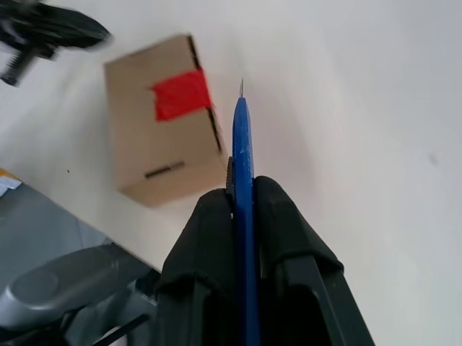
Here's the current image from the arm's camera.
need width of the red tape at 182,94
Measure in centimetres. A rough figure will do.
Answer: about 5 cm
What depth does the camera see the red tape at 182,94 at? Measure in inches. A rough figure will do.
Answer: about 10 in
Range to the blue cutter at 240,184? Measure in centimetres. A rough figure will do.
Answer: about 8 cm
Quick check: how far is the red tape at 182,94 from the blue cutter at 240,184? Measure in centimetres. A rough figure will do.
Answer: about 19 cm
